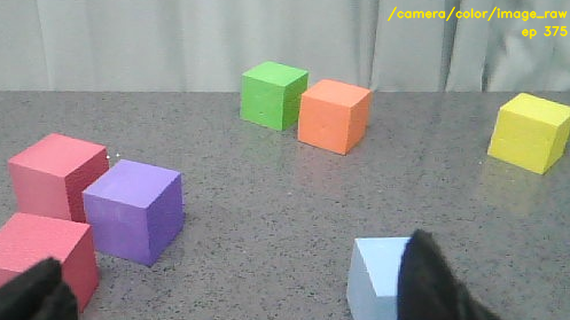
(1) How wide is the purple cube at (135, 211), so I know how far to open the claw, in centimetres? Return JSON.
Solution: {"answer_cm": 9.3}
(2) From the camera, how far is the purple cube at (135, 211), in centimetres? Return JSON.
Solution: {"answer_cm": 44.4}
